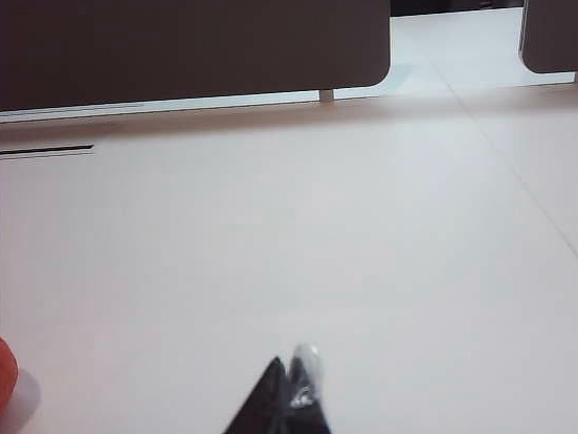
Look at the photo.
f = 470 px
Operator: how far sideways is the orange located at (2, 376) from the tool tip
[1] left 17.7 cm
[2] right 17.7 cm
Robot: [1] left 17.7 cm
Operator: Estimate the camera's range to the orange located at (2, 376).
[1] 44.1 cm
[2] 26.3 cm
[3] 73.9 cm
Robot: [2] 26.3 cm
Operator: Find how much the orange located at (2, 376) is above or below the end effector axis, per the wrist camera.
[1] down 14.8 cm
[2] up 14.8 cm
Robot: [1] down 14.8 cm
